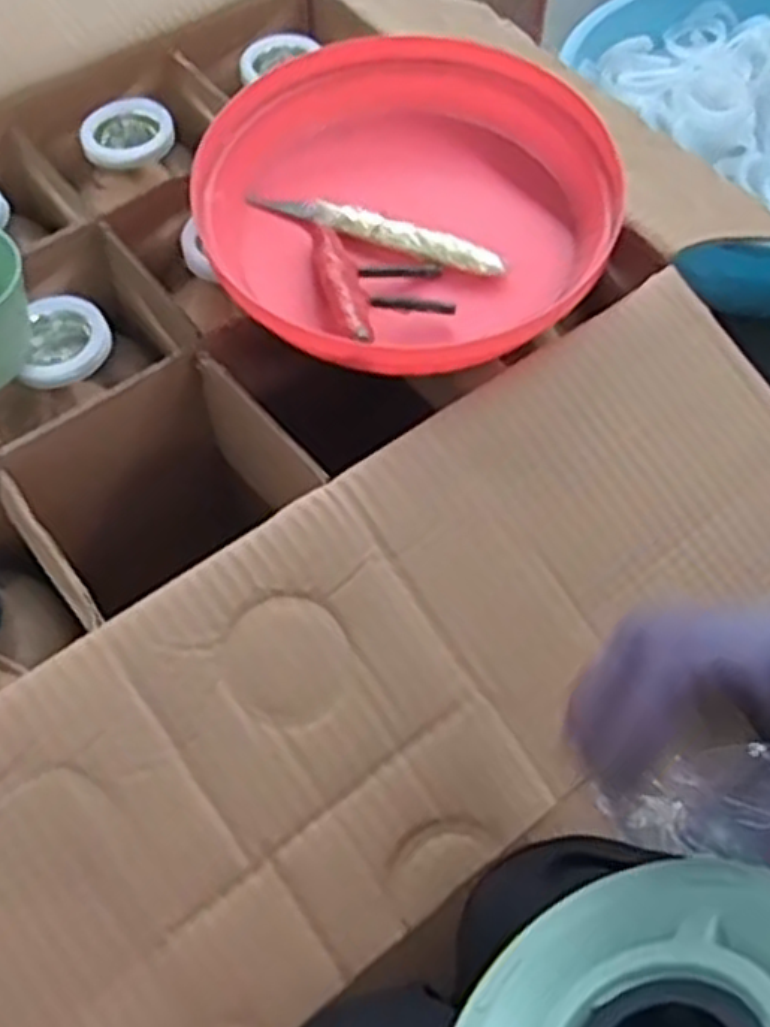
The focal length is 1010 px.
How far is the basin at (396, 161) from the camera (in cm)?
56.9
